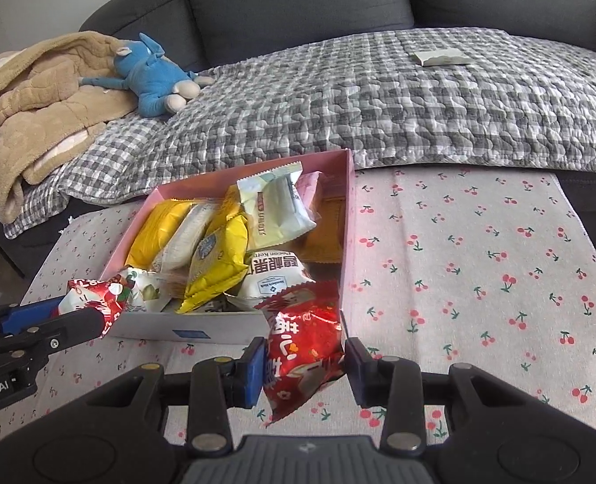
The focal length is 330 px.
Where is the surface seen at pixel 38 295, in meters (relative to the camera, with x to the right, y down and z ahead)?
(-0.428, 0.076, 0.414)

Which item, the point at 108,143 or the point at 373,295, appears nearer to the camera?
the point at 373,295

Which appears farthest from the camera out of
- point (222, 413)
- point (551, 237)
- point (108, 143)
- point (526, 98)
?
point (108, 143)

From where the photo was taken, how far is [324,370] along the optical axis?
124 millimetres

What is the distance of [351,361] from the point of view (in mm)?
113

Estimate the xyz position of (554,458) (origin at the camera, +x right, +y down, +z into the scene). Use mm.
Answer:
(48, 39, 37)

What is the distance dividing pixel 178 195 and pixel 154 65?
19.46 inches

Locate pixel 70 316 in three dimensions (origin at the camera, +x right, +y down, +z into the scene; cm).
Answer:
(-12.4, 3.7, 14.5)

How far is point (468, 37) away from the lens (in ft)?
1.750

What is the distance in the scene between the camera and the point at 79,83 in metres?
0.761

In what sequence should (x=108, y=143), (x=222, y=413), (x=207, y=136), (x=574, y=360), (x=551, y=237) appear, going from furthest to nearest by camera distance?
(x=108, y=143), (x=207, y=136), (x=551, y=237), (x=574, y=360), (x=222, y=413)

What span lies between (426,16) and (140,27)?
837 millimetres

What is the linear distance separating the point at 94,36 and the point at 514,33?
46.40 inches

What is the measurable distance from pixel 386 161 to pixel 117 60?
796 millimetres

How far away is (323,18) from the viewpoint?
0.681m

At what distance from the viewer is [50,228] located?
2.119ft

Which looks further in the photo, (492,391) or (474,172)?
(474,172)

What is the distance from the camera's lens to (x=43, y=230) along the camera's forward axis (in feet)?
2.161

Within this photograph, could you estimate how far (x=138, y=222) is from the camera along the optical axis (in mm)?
372

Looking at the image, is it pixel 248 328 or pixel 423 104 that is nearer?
pixel 248 328

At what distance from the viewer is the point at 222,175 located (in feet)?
1.248

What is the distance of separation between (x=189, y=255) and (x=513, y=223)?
0.307 metres

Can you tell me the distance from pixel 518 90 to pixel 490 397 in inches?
16.11
